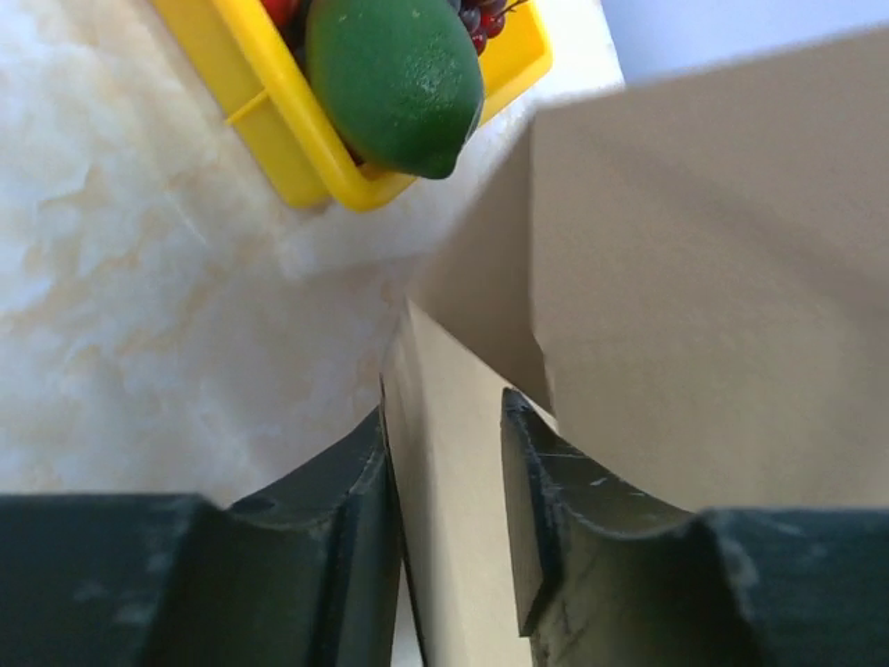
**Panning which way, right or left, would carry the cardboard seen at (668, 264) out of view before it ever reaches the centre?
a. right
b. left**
b

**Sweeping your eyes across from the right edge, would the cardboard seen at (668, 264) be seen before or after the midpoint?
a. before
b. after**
a

